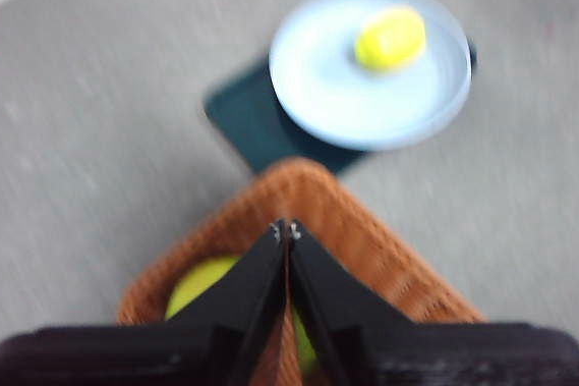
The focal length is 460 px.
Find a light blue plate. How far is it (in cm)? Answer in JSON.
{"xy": [356, 108], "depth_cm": 48.8}
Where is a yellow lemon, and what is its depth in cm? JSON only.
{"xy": [391, 40], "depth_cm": 47.9}
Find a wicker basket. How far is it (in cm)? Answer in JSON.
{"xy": [297, 189], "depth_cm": 39.3}
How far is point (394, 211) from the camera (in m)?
0.43
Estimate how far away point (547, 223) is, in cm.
40.9
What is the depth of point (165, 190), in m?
0.46
